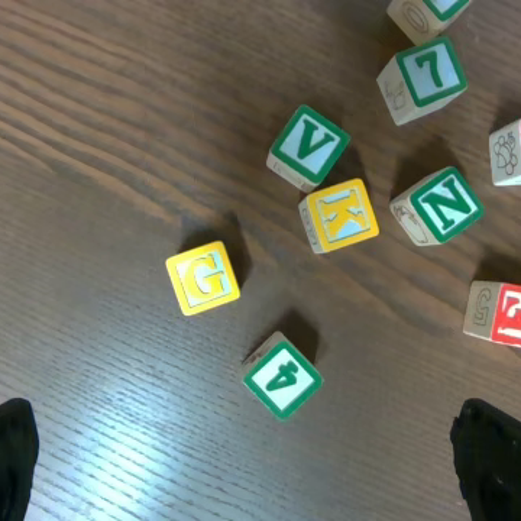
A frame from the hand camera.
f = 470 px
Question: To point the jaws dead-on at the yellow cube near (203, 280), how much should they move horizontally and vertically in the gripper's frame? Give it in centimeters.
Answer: left 1.8, then down 3.8

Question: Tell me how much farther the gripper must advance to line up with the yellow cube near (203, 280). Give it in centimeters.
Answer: 13.4

